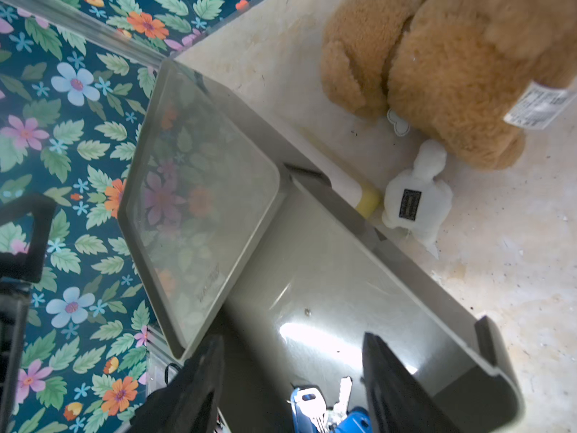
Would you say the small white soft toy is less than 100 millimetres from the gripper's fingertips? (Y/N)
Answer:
N
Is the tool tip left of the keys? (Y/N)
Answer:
Y
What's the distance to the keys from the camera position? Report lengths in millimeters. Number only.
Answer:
215
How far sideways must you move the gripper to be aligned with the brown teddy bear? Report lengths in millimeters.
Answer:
114 to the right
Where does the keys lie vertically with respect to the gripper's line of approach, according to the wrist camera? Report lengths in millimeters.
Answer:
153 down
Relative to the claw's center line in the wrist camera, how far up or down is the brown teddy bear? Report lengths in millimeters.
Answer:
91 up
